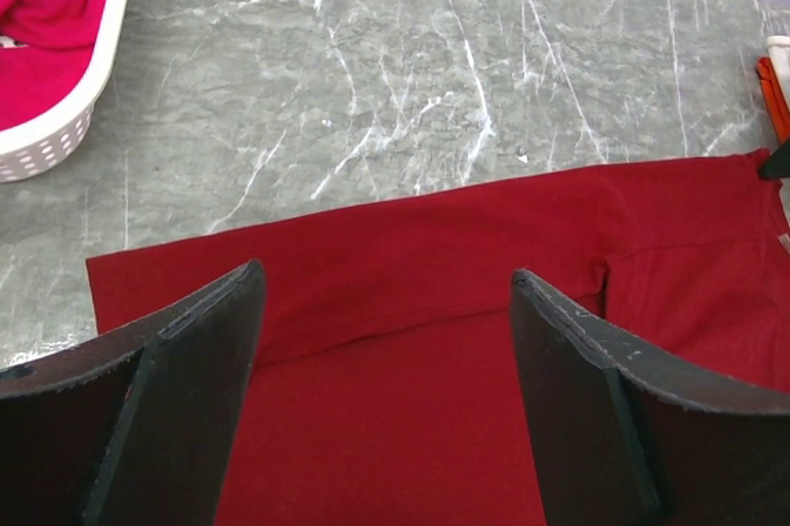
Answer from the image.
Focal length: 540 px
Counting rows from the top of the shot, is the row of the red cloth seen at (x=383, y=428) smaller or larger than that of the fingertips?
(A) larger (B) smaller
A
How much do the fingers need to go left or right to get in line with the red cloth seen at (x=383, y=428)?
left: 1.0 cm
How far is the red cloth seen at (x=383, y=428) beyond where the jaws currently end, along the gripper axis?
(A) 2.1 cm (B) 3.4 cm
B
